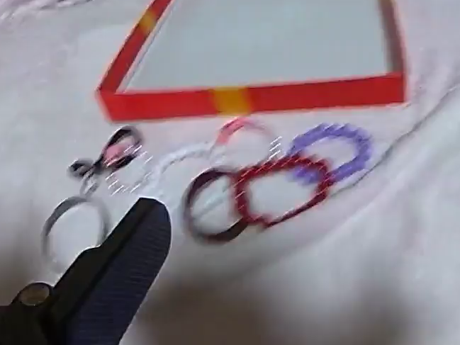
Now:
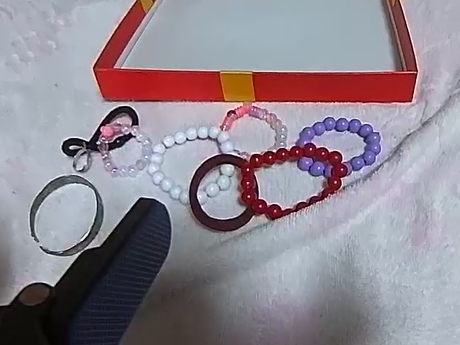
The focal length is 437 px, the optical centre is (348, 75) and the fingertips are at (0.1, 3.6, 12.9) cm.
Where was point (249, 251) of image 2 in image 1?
[242, 260]
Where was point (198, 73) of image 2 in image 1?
[196, 90]
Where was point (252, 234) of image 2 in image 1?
[245, 244]
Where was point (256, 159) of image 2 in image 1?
[247, 171]
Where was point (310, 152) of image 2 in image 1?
[300, 162]
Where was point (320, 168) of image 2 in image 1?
[309, 177]
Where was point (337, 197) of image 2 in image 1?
[326, 204]
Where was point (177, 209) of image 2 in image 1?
[175, 223]
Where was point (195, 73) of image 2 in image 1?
[193, 90]
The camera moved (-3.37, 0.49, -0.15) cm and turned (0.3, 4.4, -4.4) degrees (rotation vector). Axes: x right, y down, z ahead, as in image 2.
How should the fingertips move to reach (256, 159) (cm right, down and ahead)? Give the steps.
Match in image 1: (247, 171)
Lens distortion: small
Without the rotation = (247, 171) rotated by (-0.3, -4.4, 4.4) degrees = (203, 166)
Shift in x = 203 - 256 = -53 px
Pixels from centre = 203 - 348 = -145 px
Depth = (focal length * move right - pixels from centre * move ahead) / shift = (437 * (-3.37) - (-145) * (-0.15)) / (-53) = (-1472.69 - 21.75) / (-53) = -1494.44 / (-53) = 28.2 cm
Right of the camera: about -6.1 cm
Down from the camera: about 5.5 cm
Offset = (right, down, depth) - fingertips = (-6.1, 5.5, 28.2) - (0.1, 3.6, 12.9) = (-6.2, 1.9, 15.3) cm
Between the fingers? no
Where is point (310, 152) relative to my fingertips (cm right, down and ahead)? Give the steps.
Match in image 1: (300, 162)
Lens distortion: small
Without the rotation = (300, 162) rotated by (-0.3, -4.4, 4.4) degrees = (259, 160)
Shift in x = 259 - 310 = -51 px
Pixels from centre = 259 - 348 = -89 px
Depth = (focal length * move right - pixels from centre * move ahead) / shift = (437 * (-3.37) - (-89) * (-0.15)) / (-51) = (-1472.69 - 13.35) / (-51) = -1486.04 / (-51) = 29.1 cm
Right of the camera = (x - centre x) * depth / focal length = (310 - 348) * 29.1 / 437 = -2.5 cm
Down from the camera = (y - centre y) * depth / focal length = (152 - 75) * 29.1 / 437 = 5.1 cm
Offset = (right, down, depth) - fingertips = (-2.5, 5.1, 29.1) - (0.1, 3.6, 12.9) = (-2.6, 1.5, 16.2) cm
Between the fingers? no
